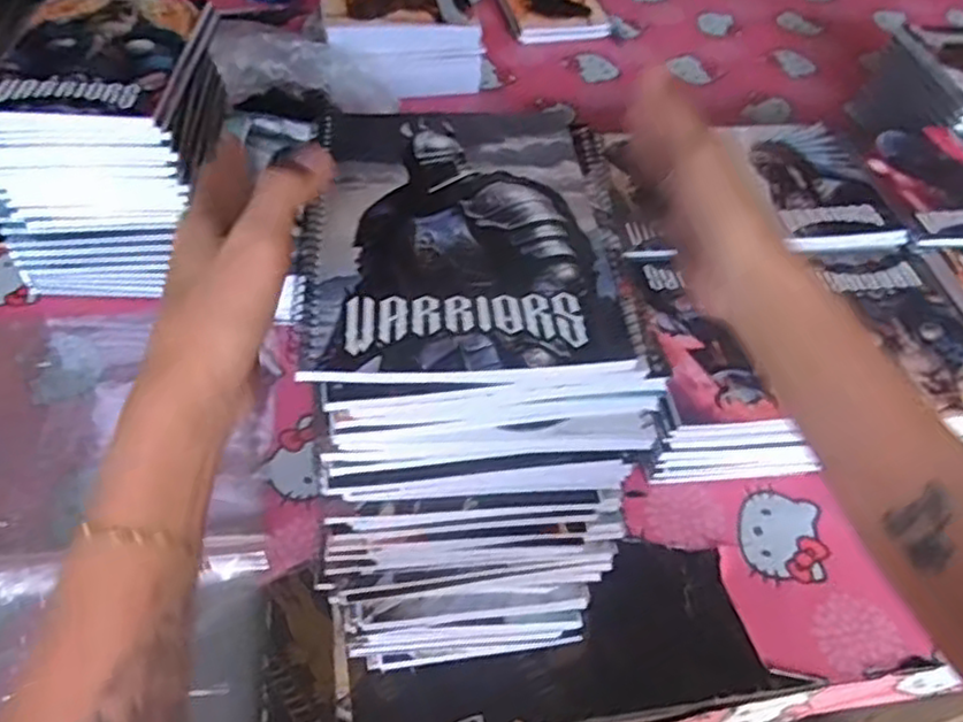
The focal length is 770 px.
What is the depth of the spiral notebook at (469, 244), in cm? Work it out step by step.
Edges: (296, 318), (637, 320)
True span ≈ 17.6 cm
Span in pixels = sqrt((637 - 296)^2 + (320 - 318)^2) = 341 px
Depth = focal length * true span / span in pixels = 770 * 17.6 / 341 = 39.7 cm
